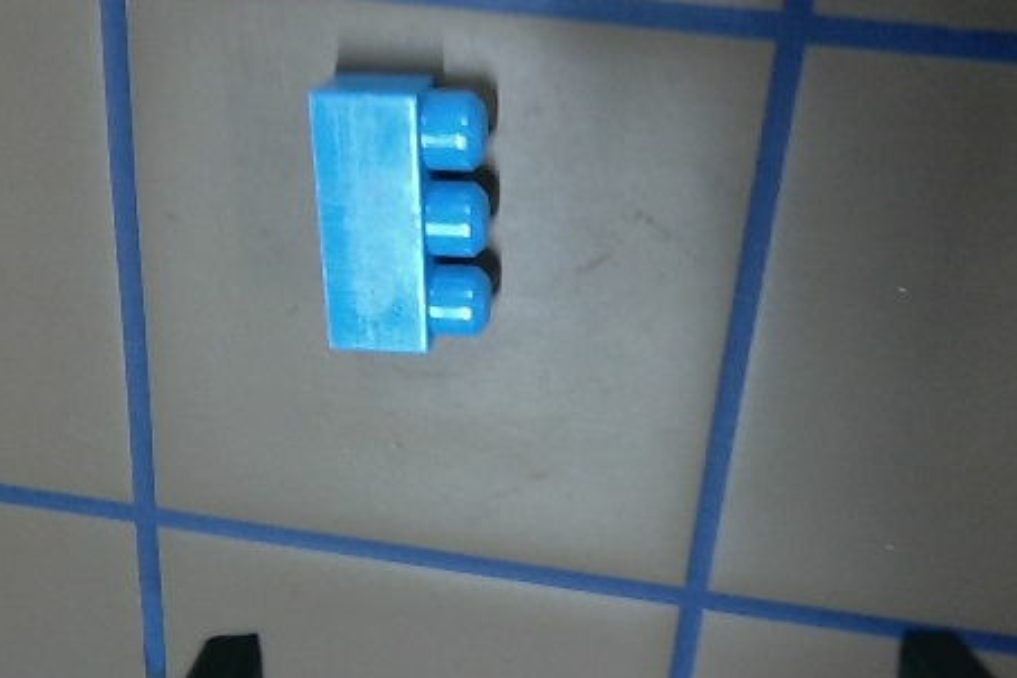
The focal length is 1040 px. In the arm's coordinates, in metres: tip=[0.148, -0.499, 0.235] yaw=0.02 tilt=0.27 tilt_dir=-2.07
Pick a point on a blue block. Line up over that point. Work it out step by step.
Blue block: pixel (388, 133)
Where the gripper would land: (628, 215)
Offset right in the picture ~ -0.078 m
Offset up in the picture ~ 0.037 m
Picture right, in the arm's axes = (cos(yaw), sin(yaw)) = (cos(0.02), sin(0.02)) = (1.000, 0.020)
Picture up, in the arm's axes = (-sin(yaw), cos(yaw)) = (-0.020, 1.000)
Move = offset right * picture right + offset up * picture up = -0.078 * (1.000, 0.020) + 0.037 * (-0.020, 1.000) = (-0.079, 0.035) m
New position = tip + move = (0.148, -0.499) + (-0.079, 0.035) = (0.069, -0.464) m
Length of the move = sqrt((-0.079)**2 + 0.035**2) = 0.086 m
Lined up before moving (within 0.02 m)? 0.086 >= 0.02, so no
